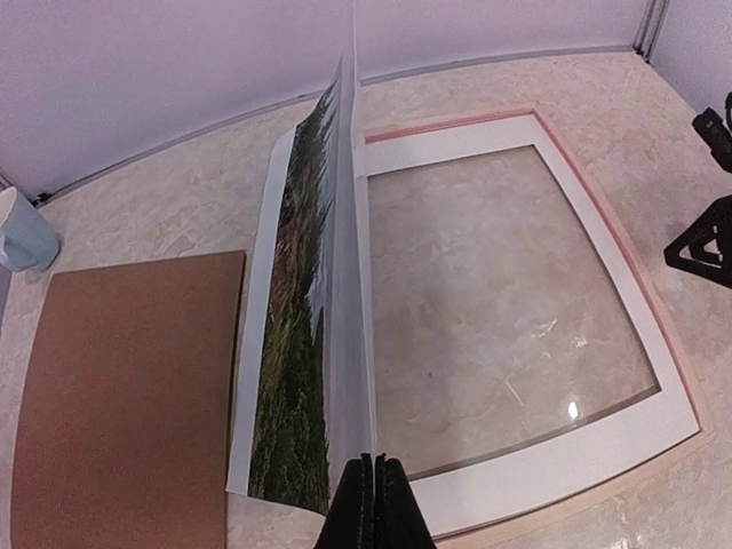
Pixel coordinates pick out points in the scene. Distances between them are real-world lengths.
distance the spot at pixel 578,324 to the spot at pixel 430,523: 21.4 centimetres.
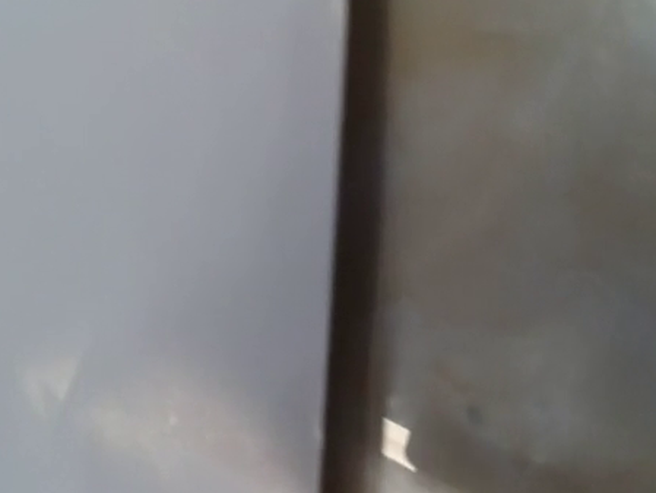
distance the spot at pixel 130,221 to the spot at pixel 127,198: 0.4 centimetres.
